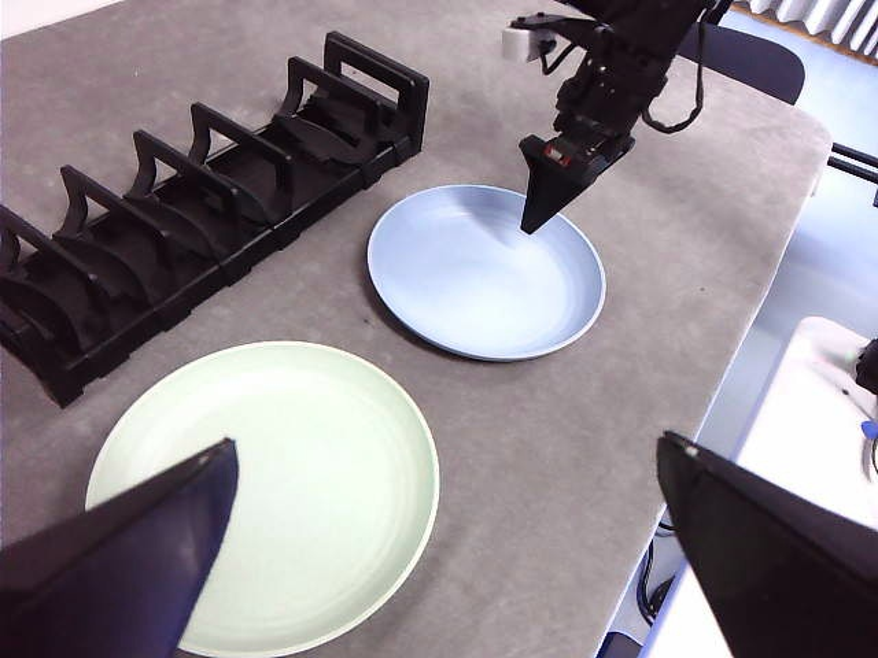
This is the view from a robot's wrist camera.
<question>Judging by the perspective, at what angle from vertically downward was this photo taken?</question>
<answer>~40°.</answer>
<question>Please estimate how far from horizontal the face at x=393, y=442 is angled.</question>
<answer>~29°.</answer>
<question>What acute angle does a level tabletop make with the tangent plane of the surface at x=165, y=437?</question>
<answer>~31°.</answer>
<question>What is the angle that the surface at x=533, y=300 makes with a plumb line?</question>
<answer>~89°.</answer>
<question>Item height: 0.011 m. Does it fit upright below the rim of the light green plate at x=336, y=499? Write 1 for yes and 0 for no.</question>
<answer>1</answer>
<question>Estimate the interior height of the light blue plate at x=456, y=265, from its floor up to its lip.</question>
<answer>~0.017 m.</answer>
